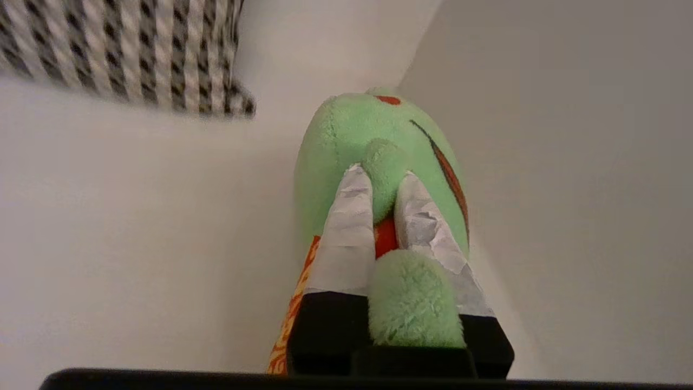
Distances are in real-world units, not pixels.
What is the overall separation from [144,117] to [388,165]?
303 mm

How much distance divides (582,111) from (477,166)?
0.425ft

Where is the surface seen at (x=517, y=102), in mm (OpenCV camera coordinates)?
(173, -96, 359)

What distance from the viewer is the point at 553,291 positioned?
295 millimetres

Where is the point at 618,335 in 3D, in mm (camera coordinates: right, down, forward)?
(191, 99, 245)

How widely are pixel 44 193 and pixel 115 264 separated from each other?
8.0cm

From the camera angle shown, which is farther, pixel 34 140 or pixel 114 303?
pixel 34 140

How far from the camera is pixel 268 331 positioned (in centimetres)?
22.7

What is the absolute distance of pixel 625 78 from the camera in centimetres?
25.9

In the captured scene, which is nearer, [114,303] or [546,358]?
[114,303]

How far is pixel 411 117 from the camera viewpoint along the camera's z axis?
0.550ft

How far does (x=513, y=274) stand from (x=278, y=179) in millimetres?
247

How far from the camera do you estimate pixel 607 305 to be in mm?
254

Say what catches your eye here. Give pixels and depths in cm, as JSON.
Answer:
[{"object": "green frog", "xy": [346, 130], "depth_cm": 15.0}]

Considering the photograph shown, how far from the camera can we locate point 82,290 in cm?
20.4

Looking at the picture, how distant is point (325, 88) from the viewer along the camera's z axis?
1.775 ft

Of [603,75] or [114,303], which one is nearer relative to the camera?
[114,303]

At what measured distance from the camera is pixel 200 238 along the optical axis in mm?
262
